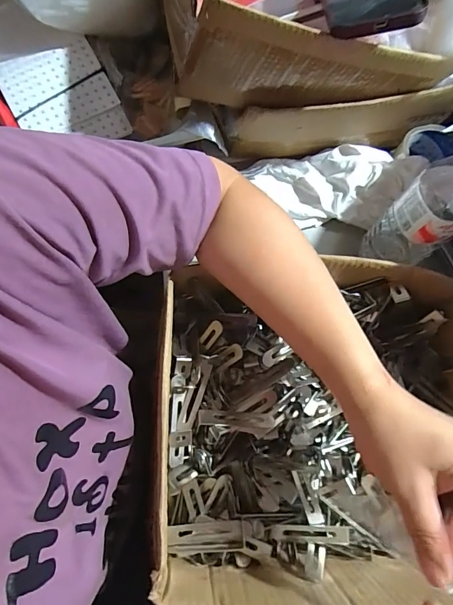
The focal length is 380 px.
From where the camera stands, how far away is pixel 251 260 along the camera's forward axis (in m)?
0.302

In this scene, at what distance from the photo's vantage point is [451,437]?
249mm

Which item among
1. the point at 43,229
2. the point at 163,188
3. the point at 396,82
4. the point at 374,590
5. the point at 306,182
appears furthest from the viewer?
the point at 306,182

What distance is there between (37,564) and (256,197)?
311 millimetres

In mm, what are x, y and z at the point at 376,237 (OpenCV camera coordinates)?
(194, -90, 508)

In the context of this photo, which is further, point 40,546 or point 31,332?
point 40,546

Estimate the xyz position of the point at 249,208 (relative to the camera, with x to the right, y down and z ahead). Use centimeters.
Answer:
(1.7, -7.9, 30.6)

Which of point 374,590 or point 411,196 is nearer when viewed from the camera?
point 374,590

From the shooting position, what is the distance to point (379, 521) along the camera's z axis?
397mm

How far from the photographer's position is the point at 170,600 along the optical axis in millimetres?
283

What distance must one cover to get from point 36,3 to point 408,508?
1.915ft

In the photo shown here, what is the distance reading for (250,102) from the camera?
1.415 ft

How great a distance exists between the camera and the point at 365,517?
397 mm

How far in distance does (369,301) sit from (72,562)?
35.2 cm

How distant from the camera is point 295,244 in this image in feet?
1.011

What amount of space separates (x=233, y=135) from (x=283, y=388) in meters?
0.312

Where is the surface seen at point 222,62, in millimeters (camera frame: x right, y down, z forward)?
(-6, -248, 369)

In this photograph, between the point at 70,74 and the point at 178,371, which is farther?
the point at 70,74

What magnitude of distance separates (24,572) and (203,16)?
0.458 metres

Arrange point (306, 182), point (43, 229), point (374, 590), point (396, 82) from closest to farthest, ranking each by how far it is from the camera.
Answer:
1. point (43, 229)
2. point (374, 590)
3. point (396, 82)
4. point (306, 182)

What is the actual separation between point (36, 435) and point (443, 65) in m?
0.531

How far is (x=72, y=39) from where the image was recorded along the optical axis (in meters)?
0.443

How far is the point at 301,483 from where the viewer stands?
1.288 feet
